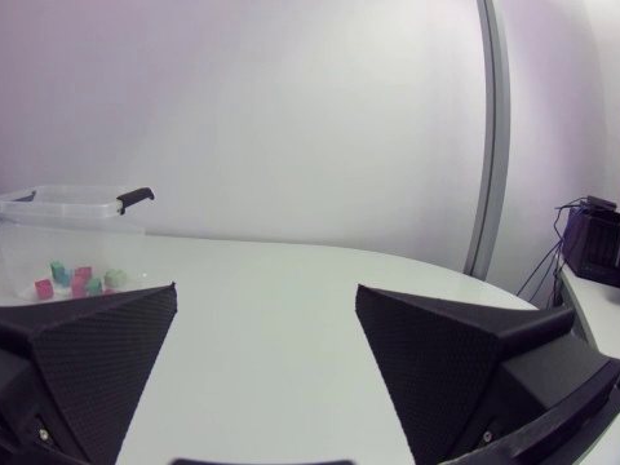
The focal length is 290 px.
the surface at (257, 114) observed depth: 712 mm
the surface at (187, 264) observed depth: 589 mm
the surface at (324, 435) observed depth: 234 mm
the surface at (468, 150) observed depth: 832 mm
